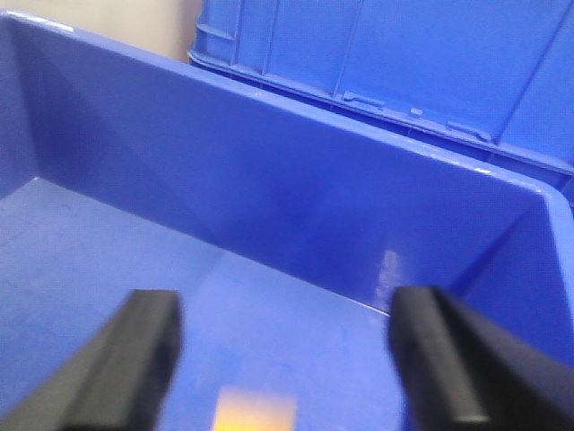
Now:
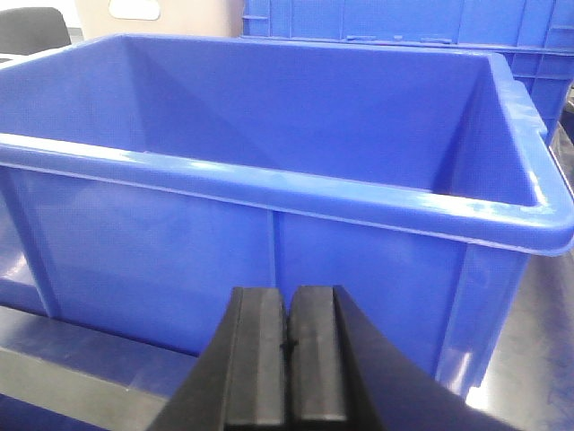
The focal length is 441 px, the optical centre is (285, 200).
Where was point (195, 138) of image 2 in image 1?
[108, 179]
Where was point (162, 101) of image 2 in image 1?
[64, 121]
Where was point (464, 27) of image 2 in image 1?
[514, 124]
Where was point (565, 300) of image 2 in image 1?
out of view
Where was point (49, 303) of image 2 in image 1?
out of view
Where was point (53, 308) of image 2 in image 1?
out of view
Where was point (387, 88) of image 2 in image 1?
[386, 194]
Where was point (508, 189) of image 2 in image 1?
out of view
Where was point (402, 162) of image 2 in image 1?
[384, 285]
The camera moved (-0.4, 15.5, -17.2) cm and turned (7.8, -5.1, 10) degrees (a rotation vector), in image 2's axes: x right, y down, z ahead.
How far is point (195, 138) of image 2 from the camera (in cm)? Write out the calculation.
Same point in image 1: (108, 179)
Lens distortion: small
Corrected for the turn = (108, 179) rotated by (-7.8, 5.1, -10) degrees = (155, 266)
Parallax in y = 266 - 138 = 128 px
Pixels from centre = 266 - 200 = 66 px
Depth = (focal length * move down - pixels from centre * move ahead) / parallax = (441 * 15.5 - 66 * (-17.2)) / 128 = (6835.5 - (-1135.2)) / 128 = 7970.7 / 128 = 62.3 cm
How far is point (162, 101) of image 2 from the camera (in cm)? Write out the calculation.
Same point in image 1: (64, 121)
Lens distortion: small
Corrected for the turn = (64, 121) rotated by (-7.8, 5.1, -10) degrees = (108, 218)
Parallax in y = 218 - 101 = 117 px
Pixels from centre = 218 - 200 = 18 px
Depth = (focal length * move down - pixels from centre * move ahead) / parallax = (441 * 15.5 - 18 * (-17.2)) / 117 = (6835.5 - (-309.6)) / 117 = 7145.1 / 117 = 61.1 cm
